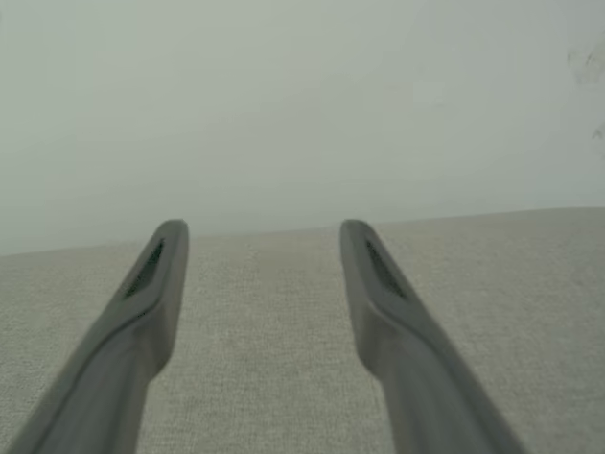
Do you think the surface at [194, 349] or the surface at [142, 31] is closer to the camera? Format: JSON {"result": "surface at [194, 349]"}
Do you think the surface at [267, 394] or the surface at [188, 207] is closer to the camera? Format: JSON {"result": "surface at [267, 394]"}
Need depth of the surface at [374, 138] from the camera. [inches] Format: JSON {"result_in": 24.0}
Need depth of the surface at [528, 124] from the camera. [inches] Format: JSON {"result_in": 23.8}
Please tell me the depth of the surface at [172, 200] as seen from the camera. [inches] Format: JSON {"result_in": 25.2}
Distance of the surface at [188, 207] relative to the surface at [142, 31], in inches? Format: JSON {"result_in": 9.3}
